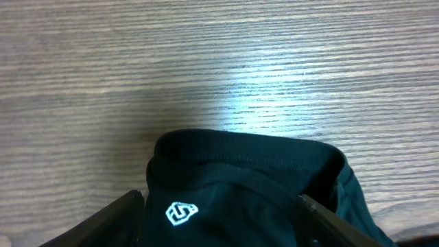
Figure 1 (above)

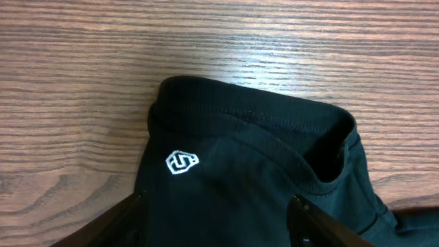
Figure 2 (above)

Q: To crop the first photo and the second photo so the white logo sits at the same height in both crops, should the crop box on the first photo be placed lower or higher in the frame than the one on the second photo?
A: Lower
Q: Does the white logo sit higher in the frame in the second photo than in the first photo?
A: Yes
